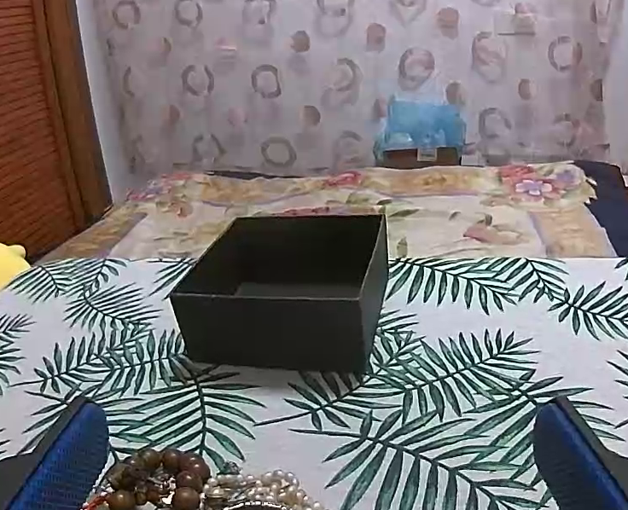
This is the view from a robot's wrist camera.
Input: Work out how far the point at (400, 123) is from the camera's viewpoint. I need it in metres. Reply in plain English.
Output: It's about 2.13 meters away.
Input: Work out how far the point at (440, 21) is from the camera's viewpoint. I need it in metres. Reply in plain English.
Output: It's about 1.97 meters away.
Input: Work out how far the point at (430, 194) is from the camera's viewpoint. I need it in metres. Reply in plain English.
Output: It's about 1.39 meters away.
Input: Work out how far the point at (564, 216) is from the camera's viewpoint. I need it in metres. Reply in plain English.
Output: It's about 1.20 meters away.
